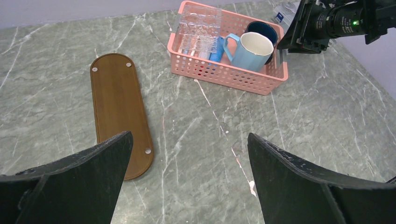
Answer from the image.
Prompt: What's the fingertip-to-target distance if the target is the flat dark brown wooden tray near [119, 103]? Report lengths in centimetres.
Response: ~33.0 centimetres.

